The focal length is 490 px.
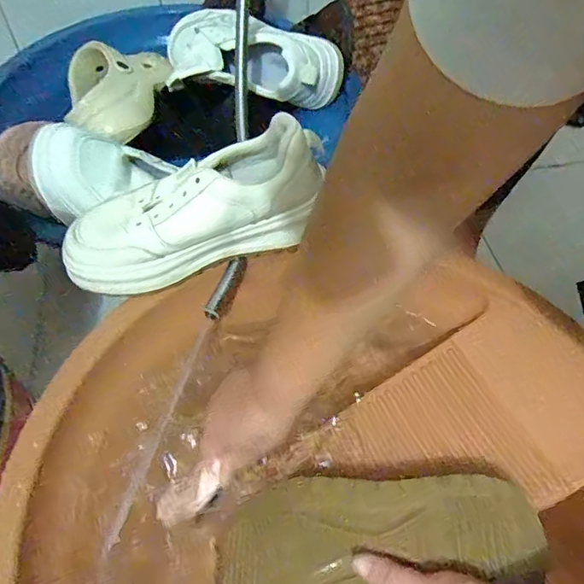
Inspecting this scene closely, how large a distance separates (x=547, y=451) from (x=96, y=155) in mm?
495

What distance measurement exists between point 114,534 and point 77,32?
2.398 ft

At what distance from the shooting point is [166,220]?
1.363ft

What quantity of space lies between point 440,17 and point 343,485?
2.585 feet

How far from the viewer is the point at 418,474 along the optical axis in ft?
1.39

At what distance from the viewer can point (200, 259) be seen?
1.445ft

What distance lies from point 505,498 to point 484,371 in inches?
4.80

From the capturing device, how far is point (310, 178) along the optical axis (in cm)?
41.8

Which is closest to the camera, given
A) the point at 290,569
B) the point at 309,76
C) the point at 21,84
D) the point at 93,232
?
the point at 290,569

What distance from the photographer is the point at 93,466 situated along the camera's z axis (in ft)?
1.36

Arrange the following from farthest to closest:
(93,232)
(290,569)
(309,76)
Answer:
1. (309,76)
2. (93,232)
3. (290,569)

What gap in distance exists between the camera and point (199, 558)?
1.361 ft

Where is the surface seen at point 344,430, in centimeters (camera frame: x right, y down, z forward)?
(4.8, 12.7, 45.4)

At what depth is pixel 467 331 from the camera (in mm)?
461

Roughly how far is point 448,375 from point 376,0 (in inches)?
24.39

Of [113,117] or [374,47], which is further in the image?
[374,47]

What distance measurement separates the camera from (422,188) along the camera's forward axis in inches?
17.17

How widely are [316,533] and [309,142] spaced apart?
12.41 inches

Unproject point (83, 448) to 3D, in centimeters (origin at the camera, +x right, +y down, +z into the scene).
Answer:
(-17.4, 13.0, 41.1)

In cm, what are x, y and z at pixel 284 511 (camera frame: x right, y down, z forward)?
(-0.6, 18.3, 41.2)

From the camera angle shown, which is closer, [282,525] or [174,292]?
[282,525]

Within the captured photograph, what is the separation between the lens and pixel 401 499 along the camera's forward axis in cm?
37.6

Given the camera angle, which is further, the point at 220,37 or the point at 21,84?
the point at 21,84
